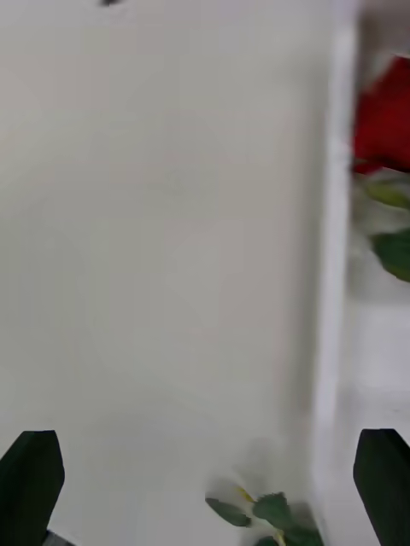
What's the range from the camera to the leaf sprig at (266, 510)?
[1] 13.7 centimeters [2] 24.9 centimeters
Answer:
2
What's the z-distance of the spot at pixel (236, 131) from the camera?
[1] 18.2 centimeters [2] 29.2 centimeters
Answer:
2
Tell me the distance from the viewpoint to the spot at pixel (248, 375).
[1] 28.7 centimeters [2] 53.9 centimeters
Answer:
1
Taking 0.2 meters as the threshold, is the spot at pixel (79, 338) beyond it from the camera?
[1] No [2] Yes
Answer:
2
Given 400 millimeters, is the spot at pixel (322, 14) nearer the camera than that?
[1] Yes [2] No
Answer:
1
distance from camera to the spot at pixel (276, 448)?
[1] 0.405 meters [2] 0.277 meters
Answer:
2
